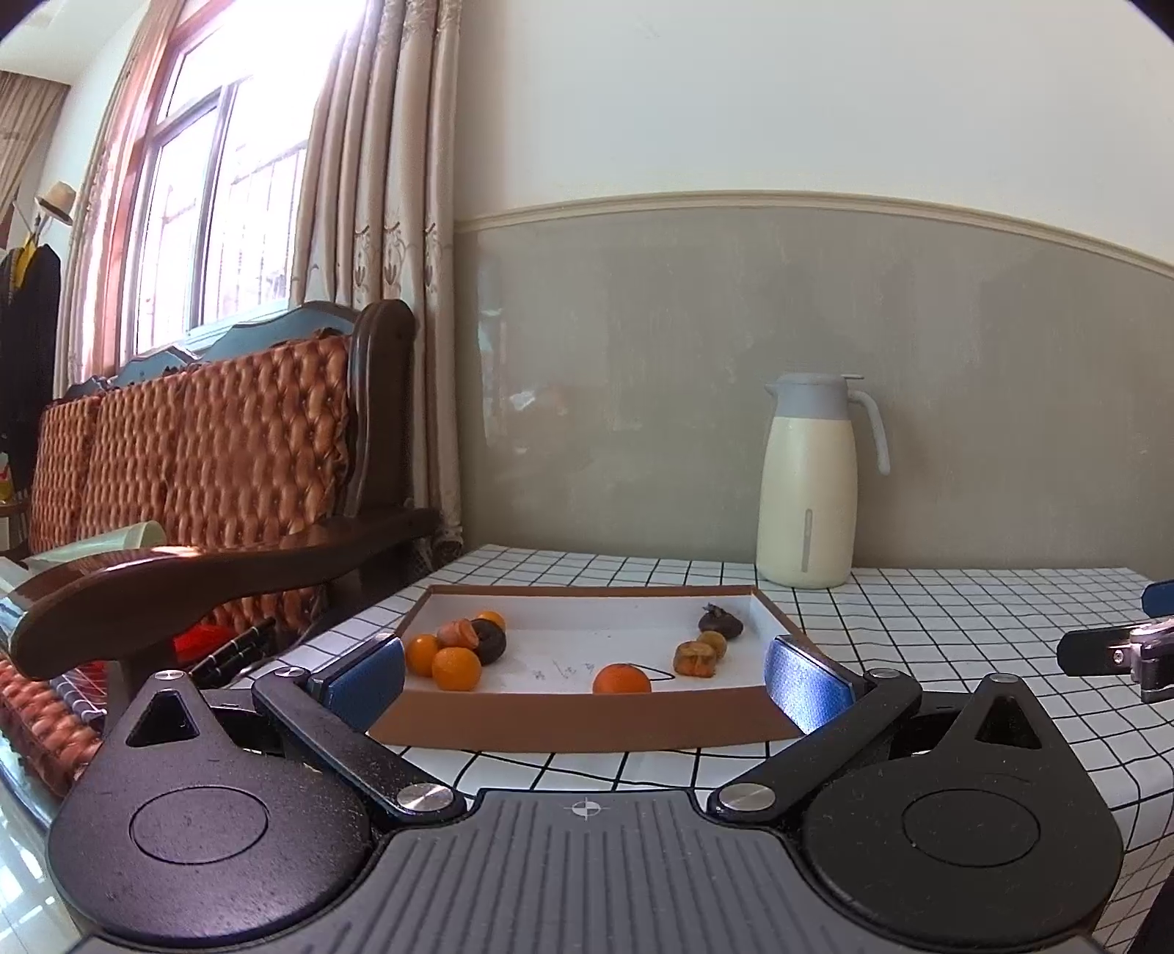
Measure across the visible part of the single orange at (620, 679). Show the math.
Actual span: about 4.1 cm
Edges: (594, 679), (650, 679)
Span in the image = 650 - 594 = 56 px
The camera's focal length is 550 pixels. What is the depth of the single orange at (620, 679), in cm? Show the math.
Depth = focal length * actual span / span in the image = 550 * 4.1 / 56 = 40.3 cm
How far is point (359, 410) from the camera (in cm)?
76.3
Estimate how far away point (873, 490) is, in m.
0.75
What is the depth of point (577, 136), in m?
0.80
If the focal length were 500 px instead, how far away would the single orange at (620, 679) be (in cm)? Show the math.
Depth = focal length * actual span / span in the image = 500 * 4.1 / 56 = 36.6 cm
